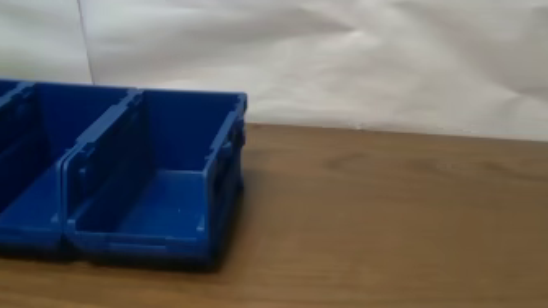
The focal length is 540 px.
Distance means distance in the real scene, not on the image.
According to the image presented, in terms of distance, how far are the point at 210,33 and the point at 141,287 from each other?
1.003 ft

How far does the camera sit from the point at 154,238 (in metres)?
0.36

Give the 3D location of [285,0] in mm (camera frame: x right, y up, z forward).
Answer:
(13, 154, 559)

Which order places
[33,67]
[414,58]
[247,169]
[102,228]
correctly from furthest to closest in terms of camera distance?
[33,67] > [414,58] > [247,169] > [102,228]

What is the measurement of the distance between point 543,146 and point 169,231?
1.397 feet

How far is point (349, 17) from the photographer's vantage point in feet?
1.83

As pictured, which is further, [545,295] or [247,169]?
[247,169]

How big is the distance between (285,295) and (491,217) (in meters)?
0.21

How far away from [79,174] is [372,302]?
220mm

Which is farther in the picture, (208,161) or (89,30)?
(89,30)

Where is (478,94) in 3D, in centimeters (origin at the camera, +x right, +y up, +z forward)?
(22.5, 6.5, 57.9)

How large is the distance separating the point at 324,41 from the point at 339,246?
9.74 inches

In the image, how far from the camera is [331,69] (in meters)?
0.59

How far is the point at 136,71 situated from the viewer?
0.62m

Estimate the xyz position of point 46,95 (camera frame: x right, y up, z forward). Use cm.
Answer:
(-20.3, 5.1, 50.5)

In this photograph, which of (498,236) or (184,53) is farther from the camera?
(184,53)

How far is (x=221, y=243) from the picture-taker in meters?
0.40

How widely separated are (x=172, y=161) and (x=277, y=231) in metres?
0.14

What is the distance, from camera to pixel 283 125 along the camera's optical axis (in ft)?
2.06

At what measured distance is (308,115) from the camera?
61.6 centimetres

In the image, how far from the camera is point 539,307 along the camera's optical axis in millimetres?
352

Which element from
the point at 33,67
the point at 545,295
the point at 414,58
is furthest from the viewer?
the point at 33,67

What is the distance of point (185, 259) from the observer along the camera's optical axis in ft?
1.23
